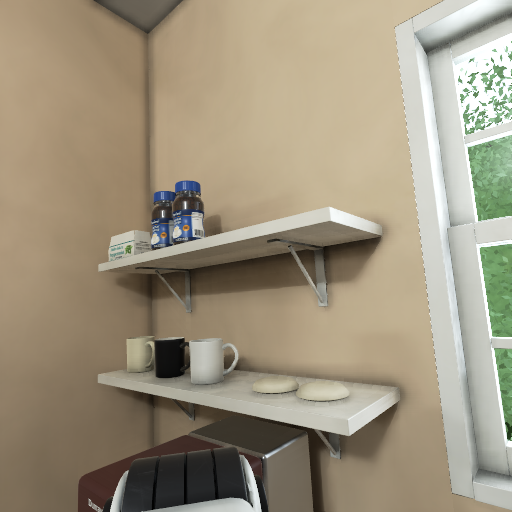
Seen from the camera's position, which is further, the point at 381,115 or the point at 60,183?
the point at 60,183

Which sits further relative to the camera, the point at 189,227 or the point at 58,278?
the point at 58,278

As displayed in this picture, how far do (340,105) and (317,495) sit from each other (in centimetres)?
87.5

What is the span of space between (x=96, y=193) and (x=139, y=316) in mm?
431

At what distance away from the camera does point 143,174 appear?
1.284 metres

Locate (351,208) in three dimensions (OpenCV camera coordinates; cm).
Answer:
(20.9, -10.4, 76.7)

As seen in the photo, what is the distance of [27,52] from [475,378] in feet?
4.627

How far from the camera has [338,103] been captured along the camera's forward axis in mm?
806

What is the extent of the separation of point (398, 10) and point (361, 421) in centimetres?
80.0

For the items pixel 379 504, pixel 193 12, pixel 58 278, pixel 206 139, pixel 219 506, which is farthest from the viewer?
pixel 193 12

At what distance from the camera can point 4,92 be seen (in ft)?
3.201

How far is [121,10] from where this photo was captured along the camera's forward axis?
127.0cm

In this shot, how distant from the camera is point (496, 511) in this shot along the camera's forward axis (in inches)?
22.26

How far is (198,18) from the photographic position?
1176mm

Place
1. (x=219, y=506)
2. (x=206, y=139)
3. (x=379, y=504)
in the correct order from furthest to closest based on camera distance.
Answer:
(x=206, y=139) > (x=379, y=504) > (x=219, y=506)

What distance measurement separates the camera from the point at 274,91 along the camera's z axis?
935 millimetres

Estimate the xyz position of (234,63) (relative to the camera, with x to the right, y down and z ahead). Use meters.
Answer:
(-0.064, -0.574, 1.045)

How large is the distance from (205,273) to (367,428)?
59.8 centimetres

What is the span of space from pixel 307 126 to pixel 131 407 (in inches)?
39.49

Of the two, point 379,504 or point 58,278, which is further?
point 58,278

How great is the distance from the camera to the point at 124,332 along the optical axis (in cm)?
114.8

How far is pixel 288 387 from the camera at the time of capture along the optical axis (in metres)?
0.683

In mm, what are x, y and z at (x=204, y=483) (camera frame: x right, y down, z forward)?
(-22, 98, 152)
